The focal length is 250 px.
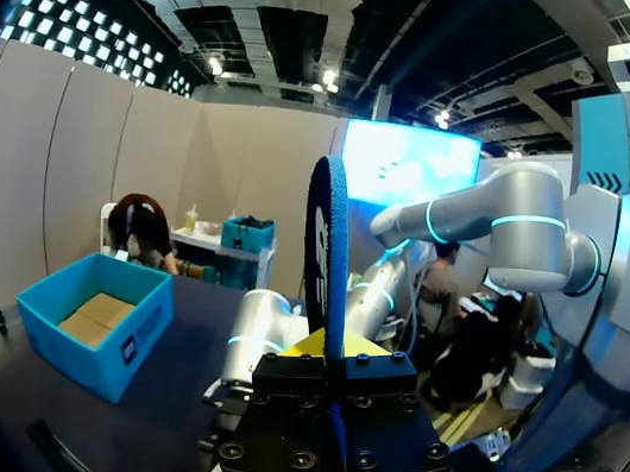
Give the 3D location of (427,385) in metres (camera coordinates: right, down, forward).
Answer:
(0.780, 1.084, 1.441)

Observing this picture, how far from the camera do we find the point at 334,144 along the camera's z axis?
6.944 feet

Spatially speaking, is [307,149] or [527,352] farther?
[307,149]

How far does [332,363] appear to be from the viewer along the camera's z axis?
0.285ft

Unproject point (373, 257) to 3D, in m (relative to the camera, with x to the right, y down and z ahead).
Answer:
(0.506, 0.186, 2.129)

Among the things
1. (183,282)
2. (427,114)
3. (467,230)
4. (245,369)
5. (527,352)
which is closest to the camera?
(245,369)

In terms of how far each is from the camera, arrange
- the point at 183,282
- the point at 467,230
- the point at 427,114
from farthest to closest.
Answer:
the point at 427,114
the point at 183,282
the point at 467,230

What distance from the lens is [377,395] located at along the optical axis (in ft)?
0.24

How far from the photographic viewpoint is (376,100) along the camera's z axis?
19.543 ft

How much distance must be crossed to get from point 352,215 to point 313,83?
237.79 inches

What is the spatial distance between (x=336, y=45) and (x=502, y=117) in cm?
472.9

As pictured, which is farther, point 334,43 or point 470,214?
point 334,43

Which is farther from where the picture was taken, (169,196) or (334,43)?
(334,43)

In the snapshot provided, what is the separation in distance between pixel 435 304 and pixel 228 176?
2.13 metres

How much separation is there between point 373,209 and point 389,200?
27.9 cm

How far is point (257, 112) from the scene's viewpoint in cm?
215.0

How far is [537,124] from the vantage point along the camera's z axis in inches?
159.80

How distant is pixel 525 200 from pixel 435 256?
5.551ft

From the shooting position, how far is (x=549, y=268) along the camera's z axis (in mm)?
215

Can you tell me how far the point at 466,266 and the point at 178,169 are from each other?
121.45 inches

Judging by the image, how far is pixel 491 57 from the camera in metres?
3.08

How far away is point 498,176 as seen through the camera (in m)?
0.29

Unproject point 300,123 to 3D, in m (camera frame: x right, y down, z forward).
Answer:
(-0.148, -1.020, 2.120)
